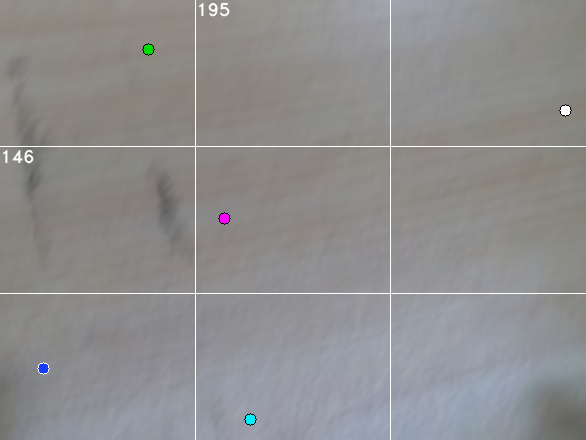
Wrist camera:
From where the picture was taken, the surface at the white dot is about 13.3cm away.
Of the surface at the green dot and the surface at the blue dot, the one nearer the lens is the surface at the blue dot.
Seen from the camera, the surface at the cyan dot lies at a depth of 9.7cm.
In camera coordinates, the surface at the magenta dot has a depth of 11.4cm.
